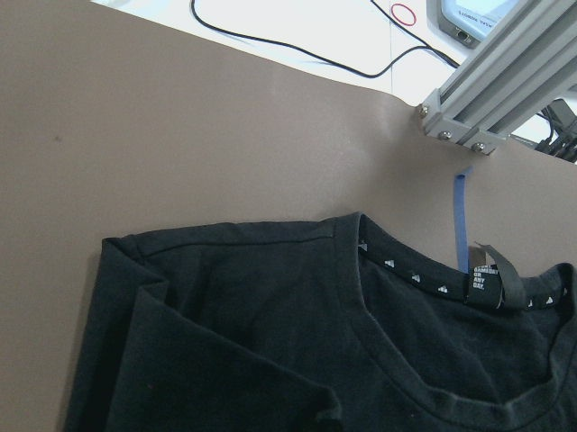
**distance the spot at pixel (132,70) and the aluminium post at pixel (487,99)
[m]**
The actual distance between the spot at pixel (132,70) and the aluminium post at pixel (487,99) is close to 0.247 m.

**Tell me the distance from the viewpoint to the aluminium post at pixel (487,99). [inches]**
Looking through the camera, the aluminium post at pixel (487,99) is about 11.8 in away.

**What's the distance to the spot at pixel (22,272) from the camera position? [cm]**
Along the camera's viewing axis, the spot at pixel (22,272) is 20.8 cm out.

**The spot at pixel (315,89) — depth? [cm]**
The distance between the lens and the spot at pixel (315,89) is 32.6 cm.

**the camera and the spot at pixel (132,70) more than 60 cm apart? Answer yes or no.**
no

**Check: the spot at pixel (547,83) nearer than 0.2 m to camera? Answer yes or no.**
no

